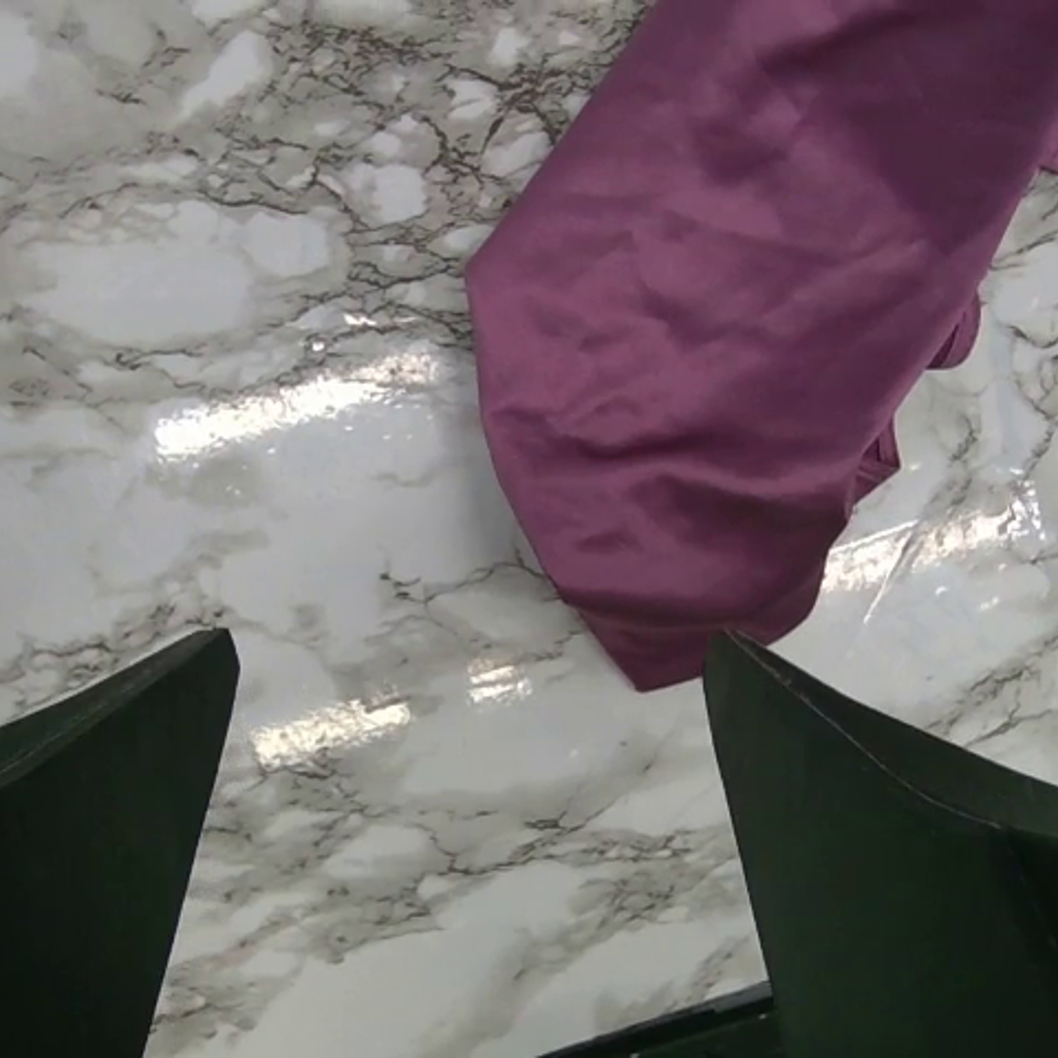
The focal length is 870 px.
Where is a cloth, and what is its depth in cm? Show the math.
Location: (748, 247)
Endpoints: (558, 143), (927, 367)
Apparent size = sqrt((927 - 558)**2 + (367 - 143)**2) = 432 px
Real size ~ 15.1 cm
Distance = focal length * real size / apparent size = 870 * 15.1 / 432 = 30.4 cm
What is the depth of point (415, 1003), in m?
0.363
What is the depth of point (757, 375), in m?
0.296
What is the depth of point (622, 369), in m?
0.301
